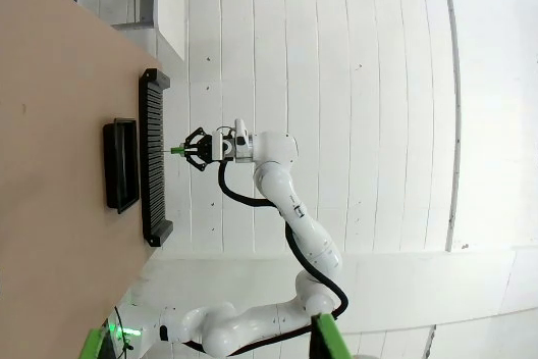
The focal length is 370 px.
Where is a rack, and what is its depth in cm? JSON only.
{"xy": [152, 168], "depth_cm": 97.7}
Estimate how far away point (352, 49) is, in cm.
187.5
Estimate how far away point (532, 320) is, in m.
2.181
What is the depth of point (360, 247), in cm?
211.6
